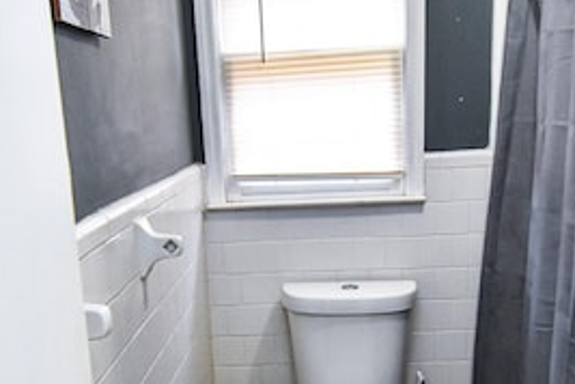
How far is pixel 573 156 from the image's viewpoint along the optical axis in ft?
5.15

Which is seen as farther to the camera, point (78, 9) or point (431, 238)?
point (431, 238)

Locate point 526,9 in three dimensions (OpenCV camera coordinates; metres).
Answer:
(0.67, -0.50, 1.99)

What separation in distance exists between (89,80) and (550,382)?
1.22m

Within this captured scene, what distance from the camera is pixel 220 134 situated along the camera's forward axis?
233 centimetres

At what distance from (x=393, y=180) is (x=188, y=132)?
0.70m

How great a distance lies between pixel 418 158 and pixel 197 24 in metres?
0.84

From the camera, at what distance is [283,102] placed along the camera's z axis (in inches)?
91.8

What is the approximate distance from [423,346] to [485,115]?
80 cm

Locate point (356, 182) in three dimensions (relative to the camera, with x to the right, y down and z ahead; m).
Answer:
(0.24, -0.03, 2.35)

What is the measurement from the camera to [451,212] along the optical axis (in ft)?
7.51

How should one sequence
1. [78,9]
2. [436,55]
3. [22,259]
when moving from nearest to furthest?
1. [22,259]
2. [78,9]
3. [436,55]

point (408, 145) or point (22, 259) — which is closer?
point (22, 259)

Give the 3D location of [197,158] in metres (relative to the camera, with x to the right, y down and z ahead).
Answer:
(-0.30, -0.10, 2.32)

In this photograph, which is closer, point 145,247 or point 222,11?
point 145,247

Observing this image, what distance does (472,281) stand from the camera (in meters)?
2.29

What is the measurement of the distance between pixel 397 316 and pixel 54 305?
5.42 feet

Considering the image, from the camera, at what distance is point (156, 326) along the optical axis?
1562mm

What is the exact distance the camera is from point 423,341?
2.32 meters

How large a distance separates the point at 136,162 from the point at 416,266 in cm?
111

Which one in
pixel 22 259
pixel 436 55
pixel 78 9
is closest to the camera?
pixel 22 259

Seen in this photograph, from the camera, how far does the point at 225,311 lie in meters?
2.35

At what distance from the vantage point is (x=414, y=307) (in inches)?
90.1
